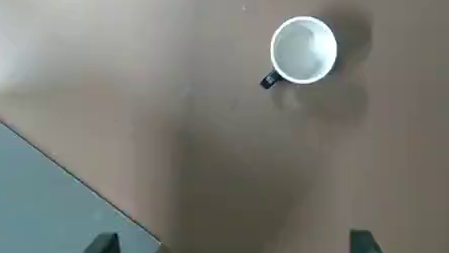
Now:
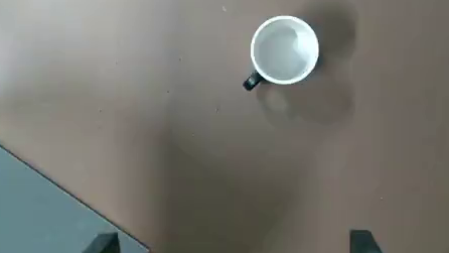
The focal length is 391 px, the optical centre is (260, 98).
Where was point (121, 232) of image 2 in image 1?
[131, 226]
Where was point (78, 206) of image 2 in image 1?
[93, 197]
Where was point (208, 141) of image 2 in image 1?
[224, 138]
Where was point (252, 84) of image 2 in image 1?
[270, 82]
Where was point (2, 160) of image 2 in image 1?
[20, 150]
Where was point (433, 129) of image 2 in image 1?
[445, 133]
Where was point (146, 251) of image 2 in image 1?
[158, 244]
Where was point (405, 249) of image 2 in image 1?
[414, 251]
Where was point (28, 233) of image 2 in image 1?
[47, 221]
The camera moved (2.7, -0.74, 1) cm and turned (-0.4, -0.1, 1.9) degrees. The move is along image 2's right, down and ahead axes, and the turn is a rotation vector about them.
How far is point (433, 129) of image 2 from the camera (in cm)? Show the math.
In image 1: (445, 133)
Lens distortion: small
Corrected for the turn = (445, 133) rotated by (0.4, 0.1, -1.9) degrees = (447, 124)
Parallax in x = 447 − 433 = 14 px
Pixels from centre = 447 − 260 = 187 px
Depth = (focal length × move right − pixels from centre × move ahead) / parallax = (391 × 2.7 − 187 × 1) / 14 = (1055.7 − 187) / 14 = 868.7 / 14 = 62.1 cm
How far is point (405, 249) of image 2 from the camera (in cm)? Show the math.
In image 1: (414, 251)
Lens distortion: small
Corrected for the turn = (414, 251) rotated by (0.4, 0.1, -1.9) degrees = (419, 243)
Parallax in x = 419 − 405 = 14 px
Pixels from centre = 419 − 260 = 159 px
Depth = (focal length × move right − pixels from centre × move ahead) / parallax = (391 × 2.7 − 159 × 1) / 14 = (1055.7 − 159) / 14 = 896.7 / 14 = 64.0 cm
